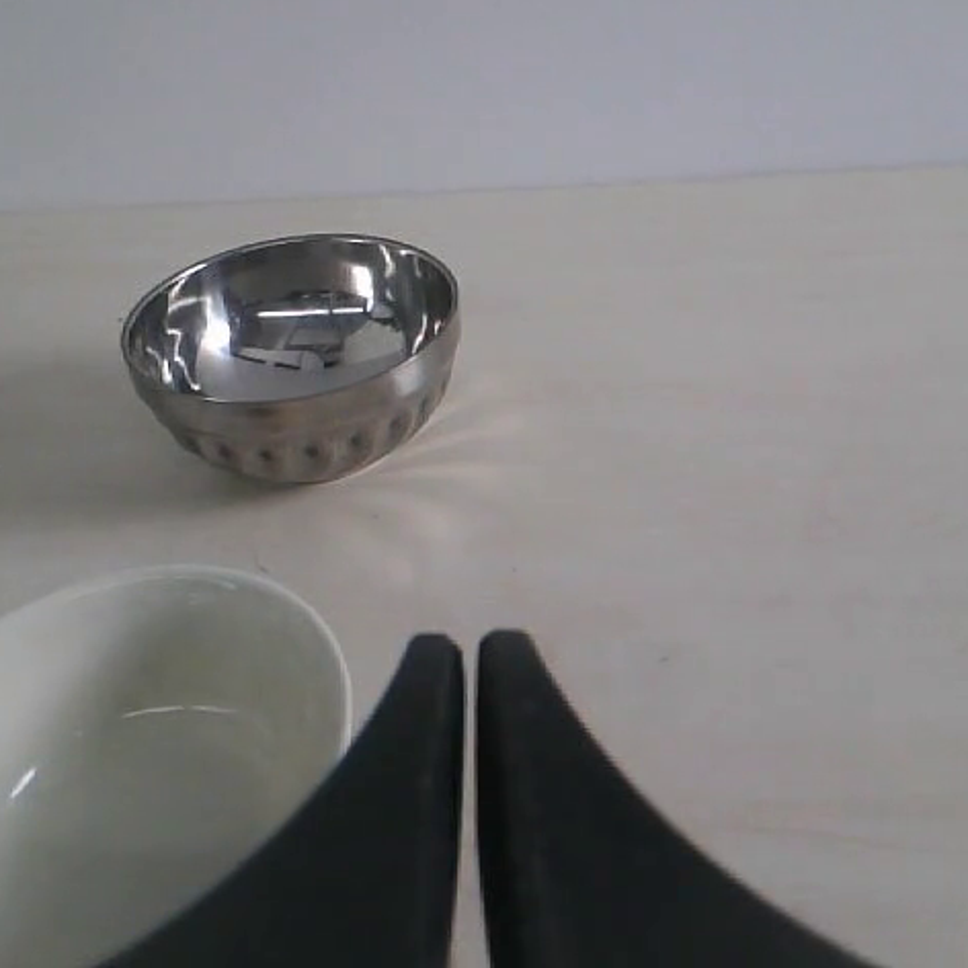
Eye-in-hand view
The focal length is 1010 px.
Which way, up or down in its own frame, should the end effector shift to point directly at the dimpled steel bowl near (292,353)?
down
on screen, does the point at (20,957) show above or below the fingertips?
below
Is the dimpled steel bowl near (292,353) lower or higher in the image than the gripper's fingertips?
higher
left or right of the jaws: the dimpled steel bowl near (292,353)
left
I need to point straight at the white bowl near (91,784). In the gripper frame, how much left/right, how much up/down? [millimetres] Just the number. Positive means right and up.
[-114, -133]
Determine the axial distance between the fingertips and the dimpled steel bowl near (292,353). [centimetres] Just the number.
32.6
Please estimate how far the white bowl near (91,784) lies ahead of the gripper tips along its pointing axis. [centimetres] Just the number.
15.0
